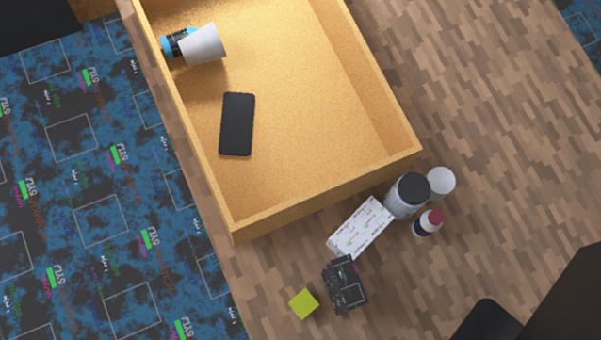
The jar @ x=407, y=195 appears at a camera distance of 1.17 metres.
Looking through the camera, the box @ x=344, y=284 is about 1.08 metres away.
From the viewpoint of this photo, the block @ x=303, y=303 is 1.20 metres away.
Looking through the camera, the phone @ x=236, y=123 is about 1.33 metres away.
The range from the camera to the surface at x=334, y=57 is 1.40 metres.
